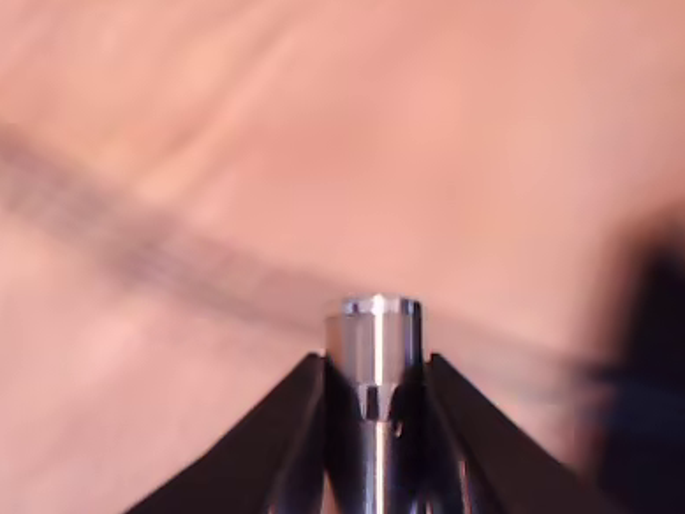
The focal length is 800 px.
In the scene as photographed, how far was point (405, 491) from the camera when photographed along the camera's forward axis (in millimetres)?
109

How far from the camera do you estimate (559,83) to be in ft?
0.871

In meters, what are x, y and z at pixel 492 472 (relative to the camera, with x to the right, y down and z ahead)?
(0.017, 0.024, 0.092)

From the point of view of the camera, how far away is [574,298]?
249 millimetres

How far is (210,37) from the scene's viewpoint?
212mm

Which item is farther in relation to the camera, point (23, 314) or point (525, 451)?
point (23, 314)

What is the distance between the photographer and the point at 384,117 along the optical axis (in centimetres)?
23.1

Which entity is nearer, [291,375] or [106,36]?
[291,375]

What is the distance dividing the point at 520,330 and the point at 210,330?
9.4 centimetres

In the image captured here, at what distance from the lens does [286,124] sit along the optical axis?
0.217m

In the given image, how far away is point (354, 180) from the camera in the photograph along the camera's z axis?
0.731ft

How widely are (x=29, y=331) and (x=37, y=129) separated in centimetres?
4.7

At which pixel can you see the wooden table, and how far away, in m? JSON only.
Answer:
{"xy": [139, 50], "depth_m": 0.202}

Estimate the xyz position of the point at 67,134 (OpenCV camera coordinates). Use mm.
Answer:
(-65, -29, 190)

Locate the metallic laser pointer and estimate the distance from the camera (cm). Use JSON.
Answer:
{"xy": [379, 323], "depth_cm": 11.5}

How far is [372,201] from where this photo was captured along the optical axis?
0.224m

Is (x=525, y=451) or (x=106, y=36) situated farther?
(x=106, y=36)

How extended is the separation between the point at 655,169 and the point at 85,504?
21.0 cm

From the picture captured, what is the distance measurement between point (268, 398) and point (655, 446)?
6.77 inches
